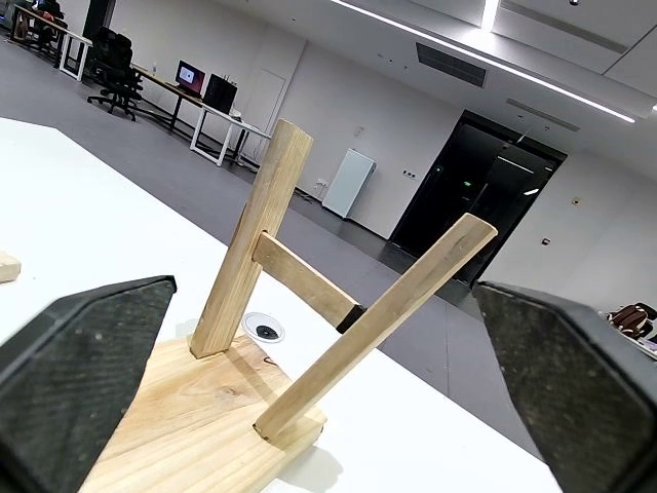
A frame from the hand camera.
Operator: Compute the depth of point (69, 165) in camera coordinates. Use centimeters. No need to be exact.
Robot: About 54 centimeters
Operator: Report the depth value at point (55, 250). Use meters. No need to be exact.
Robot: About 0.34 meters
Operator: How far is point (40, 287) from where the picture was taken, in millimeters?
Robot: About 282 millimeters
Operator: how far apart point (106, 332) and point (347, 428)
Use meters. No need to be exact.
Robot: About 0.29 meters
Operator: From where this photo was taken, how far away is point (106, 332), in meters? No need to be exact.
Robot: About 0.06 meters
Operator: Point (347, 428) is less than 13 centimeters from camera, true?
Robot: No
